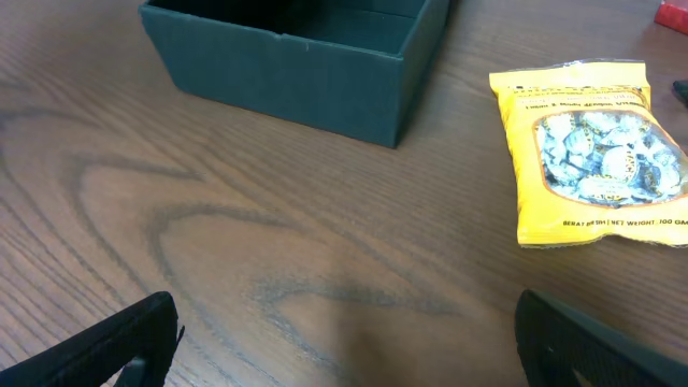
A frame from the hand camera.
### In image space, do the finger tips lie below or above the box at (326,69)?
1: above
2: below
2

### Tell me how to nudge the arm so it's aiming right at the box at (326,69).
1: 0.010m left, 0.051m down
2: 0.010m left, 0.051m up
2

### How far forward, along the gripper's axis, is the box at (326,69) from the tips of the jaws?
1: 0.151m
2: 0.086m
1

